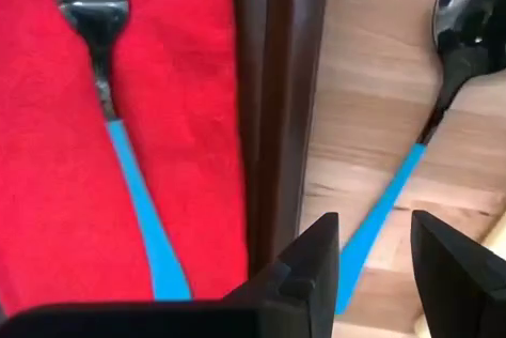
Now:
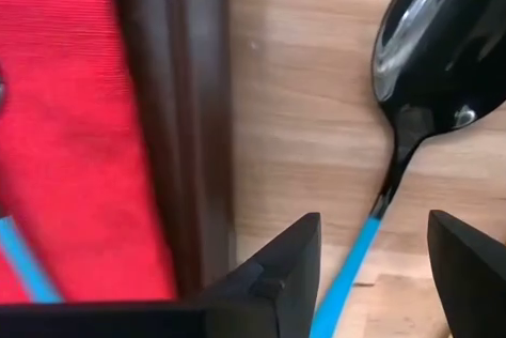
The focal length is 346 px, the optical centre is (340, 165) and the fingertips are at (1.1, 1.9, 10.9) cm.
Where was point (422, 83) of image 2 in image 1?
[473, 29]
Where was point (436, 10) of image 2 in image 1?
out of view
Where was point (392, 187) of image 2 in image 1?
[435, 122]
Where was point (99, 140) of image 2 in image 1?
[202, 58]
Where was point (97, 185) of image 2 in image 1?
[196, 98]
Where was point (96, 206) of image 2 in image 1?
[193, 116]
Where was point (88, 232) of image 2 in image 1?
[182, 139]
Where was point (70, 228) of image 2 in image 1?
[169, 134]
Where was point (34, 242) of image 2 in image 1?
[137, 146]
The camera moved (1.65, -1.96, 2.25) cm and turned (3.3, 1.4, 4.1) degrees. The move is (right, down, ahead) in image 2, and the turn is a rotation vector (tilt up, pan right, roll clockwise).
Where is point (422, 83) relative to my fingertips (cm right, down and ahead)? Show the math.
Same point in image 1: (473, 29)
Lens distortion: small
With the camera's turn undone = (473, 29) rotated by (-3.3, -1.4, -4.1) degrees = (452, 44)
Parallax in y = 44 − 83 = -39 px
Pixels from centre = 44 − 165 = -121 px
Depth = (focal length × move down − pixels from centre × move ahead) ÷ parallax = (346 × (-1.96) − (-121) × 2.25) ÷ (-39) = (-678.16 − (-272.25)) ÷ (-39) = -405.91 ÷ (-39) = 10.4 cm
Right of the camera = (x − centre x) × depth ÷ focal length = (422 − 340) × 10.4 ÷ 346 = 2.5 cm
Down from the camera = (y − centre y) × depth ÷ focal length = (83 − 165) × 10.4 ÷ 346 = -2.5 cm
Offset = (right, down, depth) − fingertips = (2.5, -2.5, 10.4) − (1.1, 1.9, 10.9) = (1.4, -4.4, -0.5) cm
Between the fingers? no
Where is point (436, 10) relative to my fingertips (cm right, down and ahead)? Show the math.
Same point in image 1: out of view, so can't triangulate
Depth ≈ 9.0 cm
Right of the camera = (x − centre x) × depth ÷ focal length = (436 − 340) × 9.0 ÷ 346 = 2.5 cm
Down from the camera = (y − centre y) × depth ÷ focal length = (10 − 165) × 9.0 ÷ 346 = -4.0 cm
Offset = (right, down, depth) − fingertips = (2.5, -4.0, 9.0) − (1.1, 1.9, 10.9) = (1.4, -5.9, -1.9) cm
Between the fingers? no
